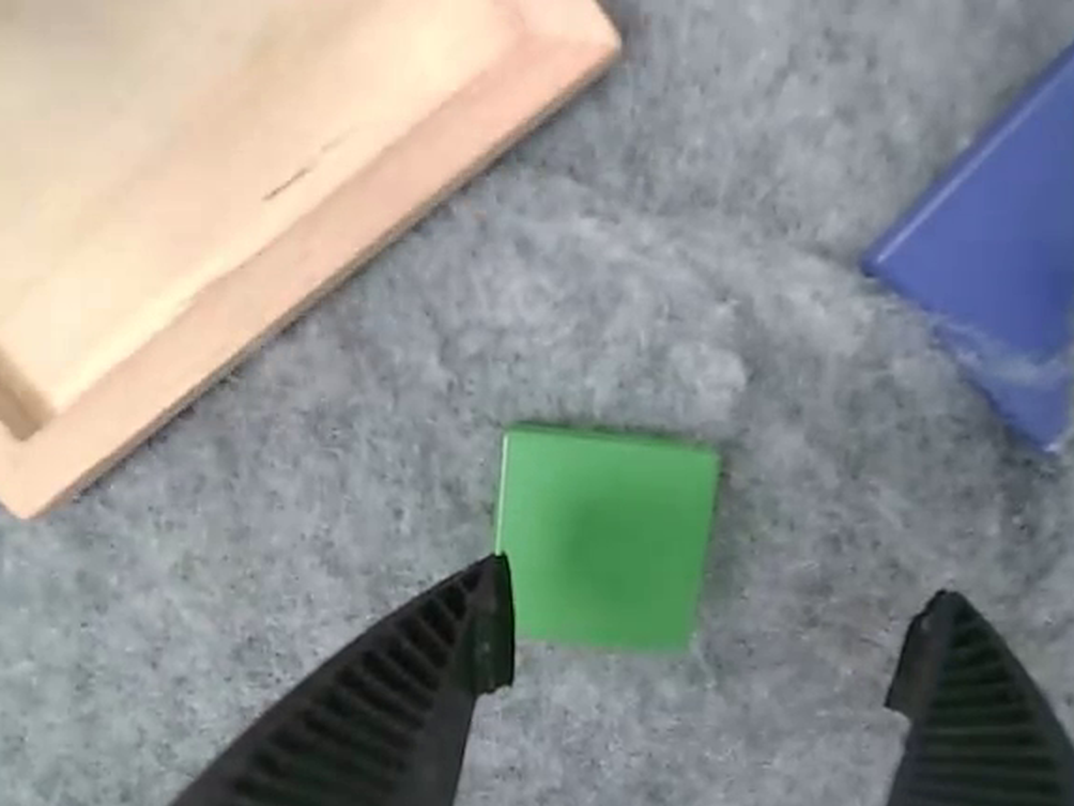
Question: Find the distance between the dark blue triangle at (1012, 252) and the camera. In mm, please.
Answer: 135 mm

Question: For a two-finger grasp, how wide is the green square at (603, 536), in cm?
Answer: 3.6 cm

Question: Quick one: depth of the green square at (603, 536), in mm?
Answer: 143 mm

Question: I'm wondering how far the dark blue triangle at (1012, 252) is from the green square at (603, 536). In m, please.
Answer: 0.079 m

